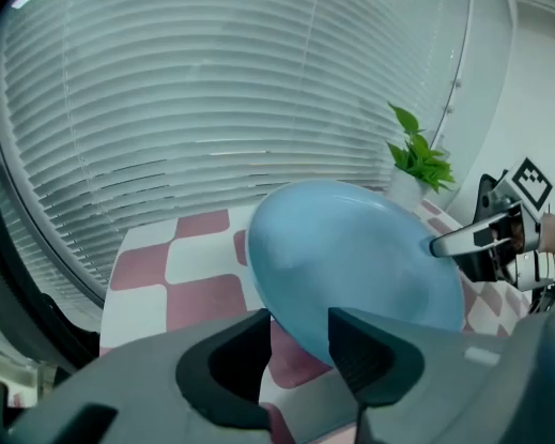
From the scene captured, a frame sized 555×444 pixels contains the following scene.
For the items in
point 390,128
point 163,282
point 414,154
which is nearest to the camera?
point 163,282

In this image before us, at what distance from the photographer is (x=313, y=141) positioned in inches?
12.06

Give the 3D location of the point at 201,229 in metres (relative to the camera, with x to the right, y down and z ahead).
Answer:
(-0.120, 0.011, 0.248)

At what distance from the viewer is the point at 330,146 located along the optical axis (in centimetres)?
32.5

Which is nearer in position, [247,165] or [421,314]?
[421,314]

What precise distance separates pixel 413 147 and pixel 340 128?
0.162 meters

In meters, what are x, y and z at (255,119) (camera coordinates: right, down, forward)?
(-0.040, -0.170, 0.246)

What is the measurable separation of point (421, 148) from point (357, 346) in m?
0.385

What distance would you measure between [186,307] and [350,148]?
0.426 m

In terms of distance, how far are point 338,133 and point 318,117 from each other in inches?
2.53

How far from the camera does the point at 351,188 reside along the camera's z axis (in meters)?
0.199

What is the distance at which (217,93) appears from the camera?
203mm

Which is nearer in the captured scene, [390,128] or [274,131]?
[274,131]

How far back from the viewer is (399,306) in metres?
0.125

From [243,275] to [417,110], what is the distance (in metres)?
0.611

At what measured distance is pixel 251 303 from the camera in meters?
0.163

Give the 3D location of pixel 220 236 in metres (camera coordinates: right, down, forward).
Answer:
(-0.085, 0.022, 0.238)

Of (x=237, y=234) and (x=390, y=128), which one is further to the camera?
(x=390, y=128)

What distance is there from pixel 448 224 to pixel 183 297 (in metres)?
0.644

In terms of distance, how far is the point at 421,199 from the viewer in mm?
284

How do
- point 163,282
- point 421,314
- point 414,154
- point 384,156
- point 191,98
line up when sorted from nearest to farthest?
point 421,314
point 163,282
point 191,98
point 414,154
point 384,156

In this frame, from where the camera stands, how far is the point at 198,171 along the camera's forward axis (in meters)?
0.267

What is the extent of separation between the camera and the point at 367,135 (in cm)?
33.3
